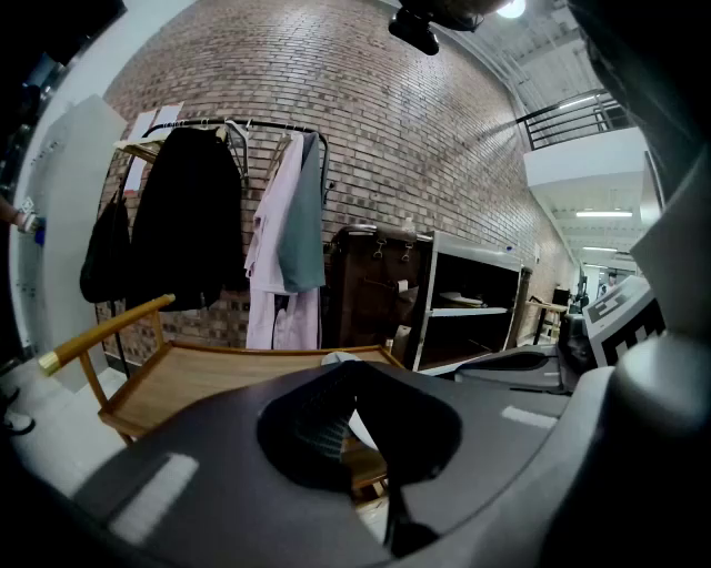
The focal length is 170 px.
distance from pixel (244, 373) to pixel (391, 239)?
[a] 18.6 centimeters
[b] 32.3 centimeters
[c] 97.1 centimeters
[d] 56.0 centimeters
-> d
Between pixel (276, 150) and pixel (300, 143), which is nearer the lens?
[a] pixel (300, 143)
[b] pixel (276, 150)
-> a
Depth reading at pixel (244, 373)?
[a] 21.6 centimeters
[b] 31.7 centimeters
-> b
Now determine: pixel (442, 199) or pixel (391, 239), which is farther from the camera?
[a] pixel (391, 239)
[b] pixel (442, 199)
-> b
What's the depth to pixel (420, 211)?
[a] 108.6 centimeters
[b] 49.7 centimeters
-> a
